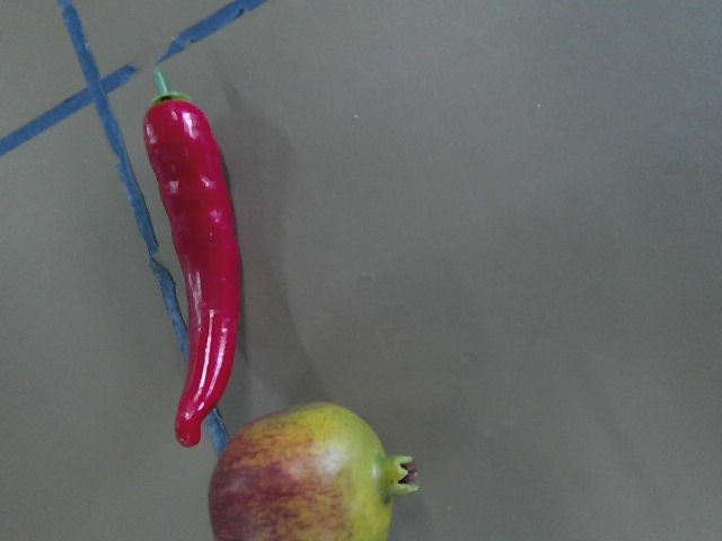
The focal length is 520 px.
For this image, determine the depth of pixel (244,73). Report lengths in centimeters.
28.7 cm
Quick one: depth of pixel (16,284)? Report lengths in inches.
12.6 in
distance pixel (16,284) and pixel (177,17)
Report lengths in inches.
7.4 in
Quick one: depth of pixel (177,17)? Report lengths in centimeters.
29.7 cm
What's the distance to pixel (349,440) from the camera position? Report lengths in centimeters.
21.5 cm
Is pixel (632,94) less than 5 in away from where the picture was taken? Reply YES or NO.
NO
